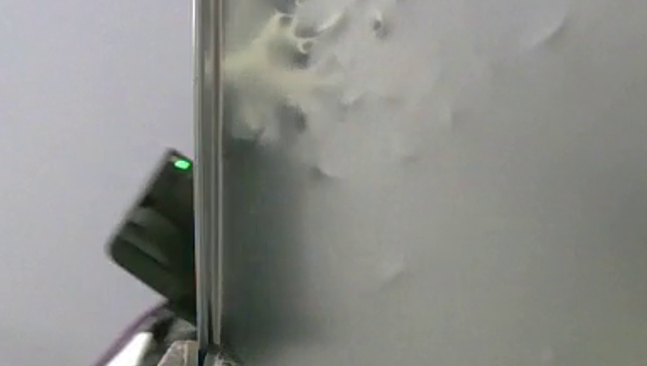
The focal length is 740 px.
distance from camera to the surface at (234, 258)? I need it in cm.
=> 14 cm
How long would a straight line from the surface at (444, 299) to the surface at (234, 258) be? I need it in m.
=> 0.04 m
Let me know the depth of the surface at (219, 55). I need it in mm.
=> 134 mm
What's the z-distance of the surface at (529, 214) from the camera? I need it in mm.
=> 152 mm
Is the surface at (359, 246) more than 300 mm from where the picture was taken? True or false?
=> false
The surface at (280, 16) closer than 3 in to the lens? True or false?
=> false
